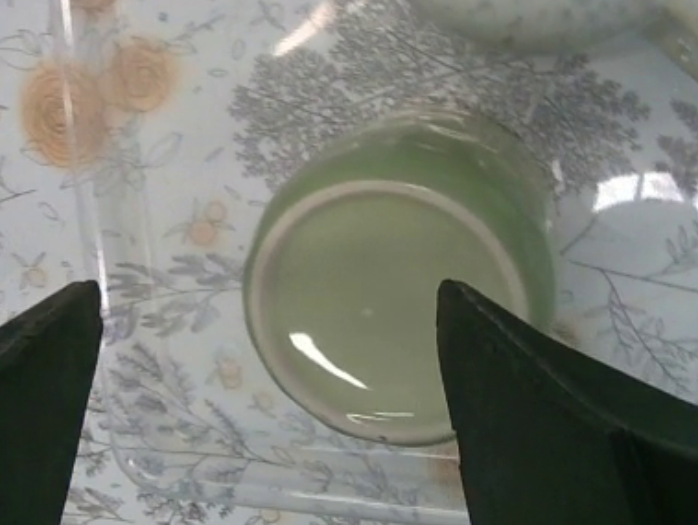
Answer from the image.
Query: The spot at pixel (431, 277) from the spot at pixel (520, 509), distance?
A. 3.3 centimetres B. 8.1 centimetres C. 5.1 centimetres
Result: B. 8.1 centimetres
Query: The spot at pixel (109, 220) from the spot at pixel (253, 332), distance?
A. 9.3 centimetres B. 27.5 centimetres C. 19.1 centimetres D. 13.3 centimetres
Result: D. 13.3 centimetres
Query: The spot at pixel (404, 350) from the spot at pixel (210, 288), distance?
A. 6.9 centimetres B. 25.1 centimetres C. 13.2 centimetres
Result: C. 13.2 centimetres
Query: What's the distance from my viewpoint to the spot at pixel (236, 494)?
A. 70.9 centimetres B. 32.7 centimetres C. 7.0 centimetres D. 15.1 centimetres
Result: B. 32.7 centimetres
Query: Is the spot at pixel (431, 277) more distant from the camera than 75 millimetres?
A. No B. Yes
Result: B. Yes
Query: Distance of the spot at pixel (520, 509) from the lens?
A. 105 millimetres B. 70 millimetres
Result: A. 105 millimetres
